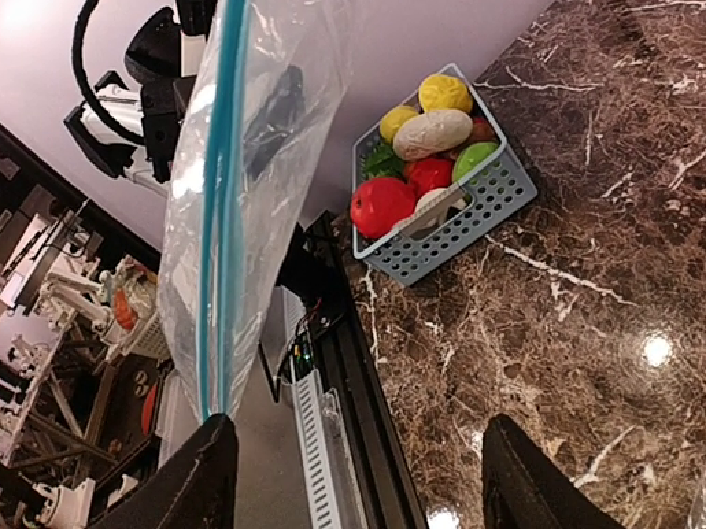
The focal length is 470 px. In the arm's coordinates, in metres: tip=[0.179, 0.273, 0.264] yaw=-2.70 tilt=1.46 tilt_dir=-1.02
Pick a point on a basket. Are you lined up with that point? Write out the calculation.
Basket: pixel (475, 219)
Spot straight below the gripper: below the picture
Gap right in the picture ≈ -0.046 m
Gap up in the picture ≈ 0.350 m
Picture right, in the arm's axes = (cos(yaw), sin(yaw)) = (cos(-2.70), sin(-2.70)) = (-0.904, -0.427)
Picture up, in the arm's axes = (-sin(yaw), cos(yaw)) = (0.427, -0.904)
Move = gap right · picture right + gap up · picture up = -0.046 · (-0.904, -0.427) + 0.350 · (0.427, -0.904) = (0.191, -0.297) m
Goal = tip + move = (0.179, 0.273) + (0.191, -0.297) = (0.370, -0.024) m
Length of the move = √(0.191² + (-0.297)²) = 0.353 m
Lined up (within 0.02 m)? 0.353 ≥ 0.02, so no
